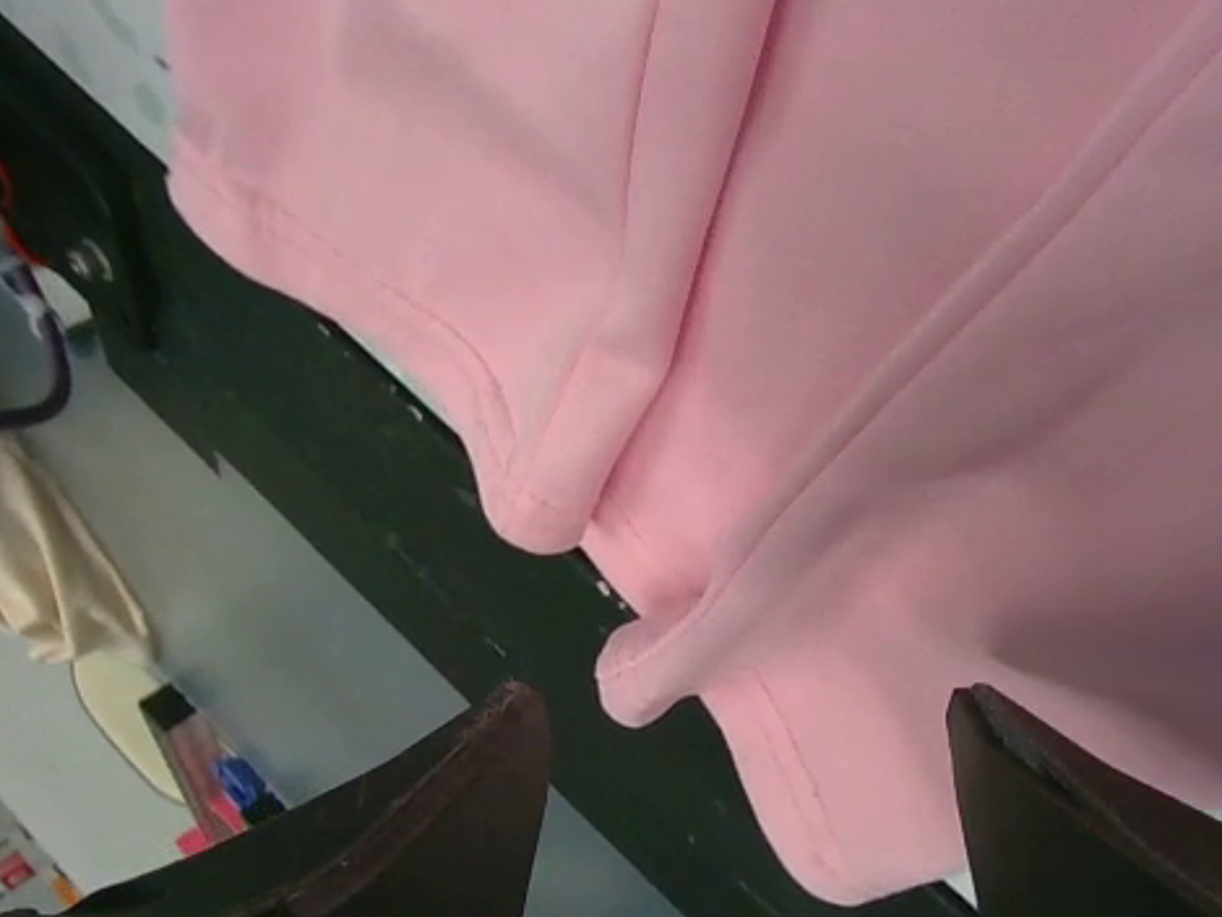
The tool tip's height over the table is 41 mm.
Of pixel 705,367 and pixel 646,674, pixel 705,367 is lower.
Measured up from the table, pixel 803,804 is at 15 mm.
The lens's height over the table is 117 mm.
